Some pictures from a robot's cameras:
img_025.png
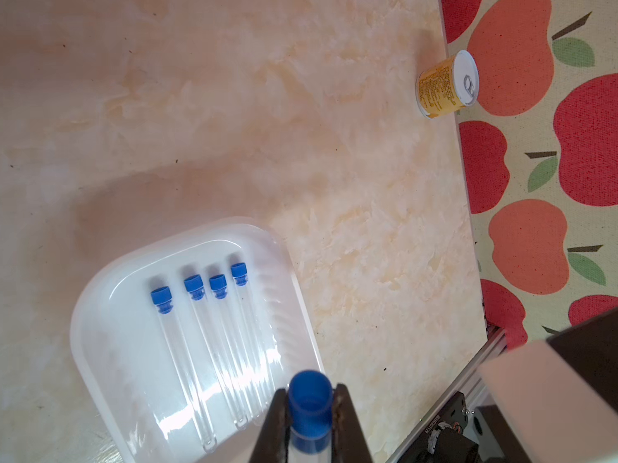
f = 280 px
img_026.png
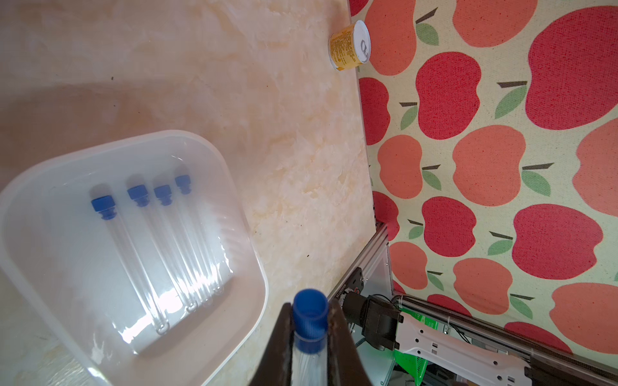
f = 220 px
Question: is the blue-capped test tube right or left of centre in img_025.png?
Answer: left

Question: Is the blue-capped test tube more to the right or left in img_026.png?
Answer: left

